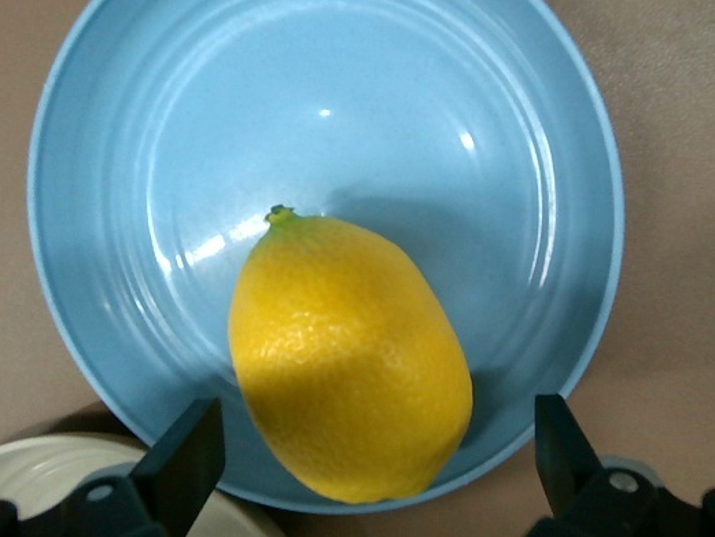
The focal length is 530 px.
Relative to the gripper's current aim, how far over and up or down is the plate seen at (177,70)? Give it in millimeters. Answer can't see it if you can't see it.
73 mm to the left; 105 mm up

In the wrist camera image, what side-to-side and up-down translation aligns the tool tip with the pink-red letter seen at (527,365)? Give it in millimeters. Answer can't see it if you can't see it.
can't see it

